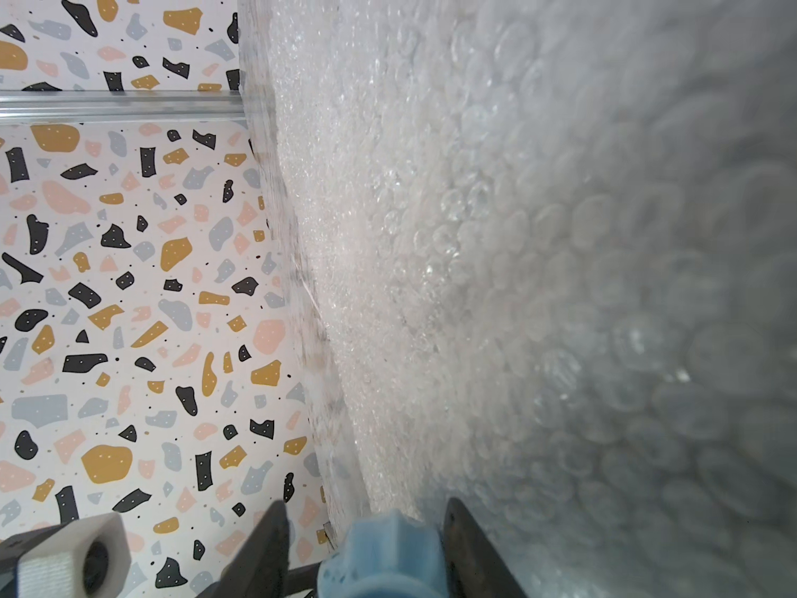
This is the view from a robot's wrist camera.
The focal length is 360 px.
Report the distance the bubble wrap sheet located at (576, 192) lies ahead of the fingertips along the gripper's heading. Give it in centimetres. 1.6
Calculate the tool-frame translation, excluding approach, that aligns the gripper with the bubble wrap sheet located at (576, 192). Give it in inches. right: 1.7, up: 3.0
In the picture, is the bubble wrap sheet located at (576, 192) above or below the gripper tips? above
